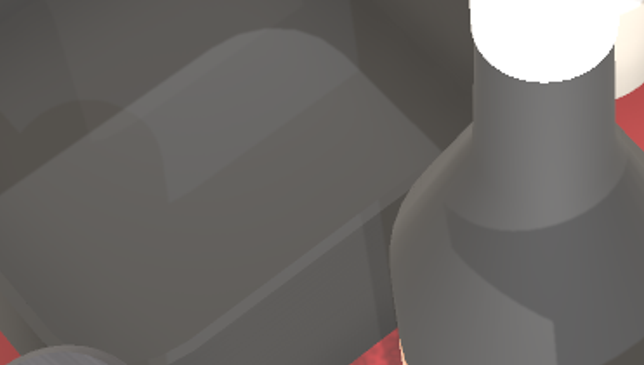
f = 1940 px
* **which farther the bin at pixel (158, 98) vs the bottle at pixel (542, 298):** The bin.
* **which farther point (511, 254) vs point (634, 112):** Point (634, 112).
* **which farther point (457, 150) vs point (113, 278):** Point (113, 278).
